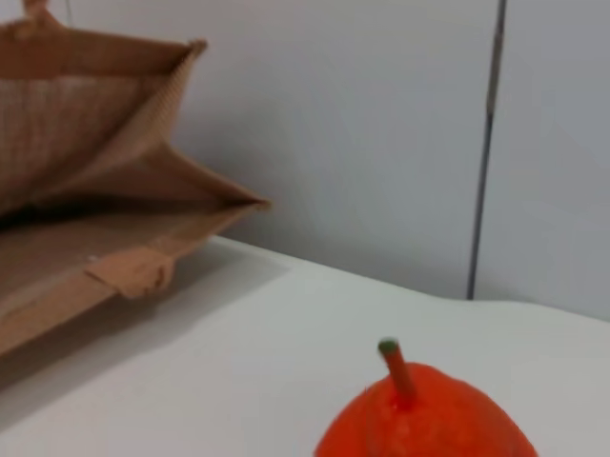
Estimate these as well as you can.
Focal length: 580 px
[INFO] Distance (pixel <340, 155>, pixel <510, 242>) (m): 0.125
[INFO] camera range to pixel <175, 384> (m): 0.278
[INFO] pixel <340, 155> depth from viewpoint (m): 0.388
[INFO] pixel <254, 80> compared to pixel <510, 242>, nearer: pixel <510, 242>
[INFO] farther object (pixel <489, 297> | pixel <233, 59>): pixel <233, 59>
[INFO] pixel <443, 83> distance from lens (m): 0.318
